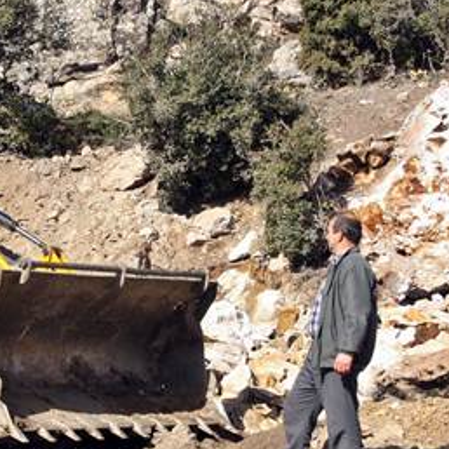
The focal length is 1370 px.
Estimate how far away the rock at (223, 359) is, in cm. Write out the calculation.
Edges: (204, 355), (247, 355)
Physical span ≈ 36.2 cm
Apparent span = 247 - 204 = 43 px
Depth = focal length × physical span / apparent span = 1370 × 36.2 / 43 = 1153.3 cm
